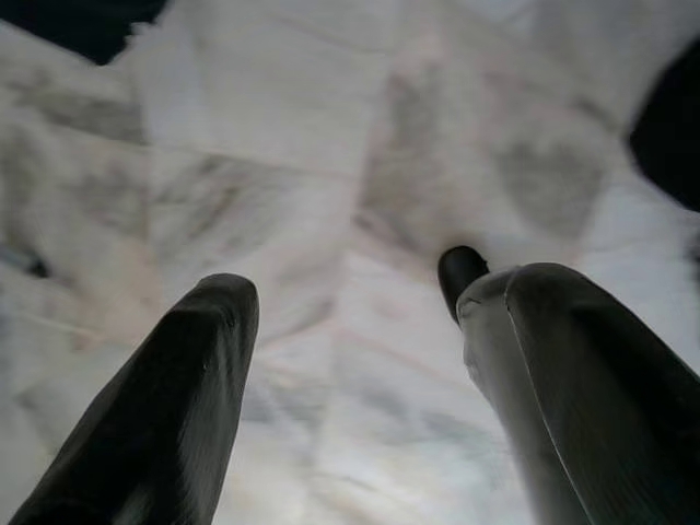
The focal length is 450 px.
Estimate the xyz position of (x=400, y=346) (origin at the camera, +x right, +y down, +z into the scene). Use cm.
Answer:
(6.5, 12.0, 64.7)

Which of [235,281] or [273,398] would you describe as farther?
[273,398]

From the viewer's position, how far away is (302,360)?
68.4cm

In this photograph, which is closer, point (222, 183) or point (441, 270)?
point (441, 270)

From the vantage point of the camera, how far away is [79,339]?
83.2 centimetres

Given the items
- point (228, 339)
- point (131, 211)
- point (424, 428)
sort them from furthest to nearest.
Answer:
point (131, 211) > point (424, 428) > point (228, 339)

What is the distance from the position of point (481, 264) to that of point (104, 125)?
0.709 meters

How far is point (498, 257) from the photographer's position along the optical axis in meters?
0.604

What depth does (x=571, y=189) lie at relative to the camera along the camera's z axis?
57.4cm

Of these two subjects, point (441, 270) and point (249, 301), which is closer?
point (249, 301)

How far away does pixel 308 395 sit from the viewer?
2.268ft

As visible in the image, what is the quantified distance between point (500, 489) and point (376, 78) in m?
0.617

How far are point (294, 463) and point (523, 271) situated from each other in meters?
0.712

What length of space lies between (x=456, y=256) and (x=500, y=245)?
64 millimetres

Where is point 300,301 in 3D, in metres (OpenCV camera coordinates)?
(-0.084, 0.057, 0.669)

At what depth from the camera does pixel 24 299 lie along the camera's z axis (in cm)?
84.6

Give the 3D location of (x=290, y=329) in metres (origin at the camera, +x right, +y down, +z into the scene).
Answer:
(-0.100, 0.101, 0.680)

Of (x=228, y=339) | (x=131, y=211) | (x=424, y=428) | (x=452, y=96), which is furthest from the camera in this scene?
(x=131, y=211)

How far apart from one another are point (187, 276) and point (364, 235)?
327 millimetres

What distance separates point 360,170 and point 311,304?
21.1 centimetres

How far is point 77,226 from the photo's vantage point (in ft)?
2.691

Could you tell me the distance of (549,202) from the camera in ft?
1.909

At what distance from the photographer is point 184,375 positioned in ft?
0.199
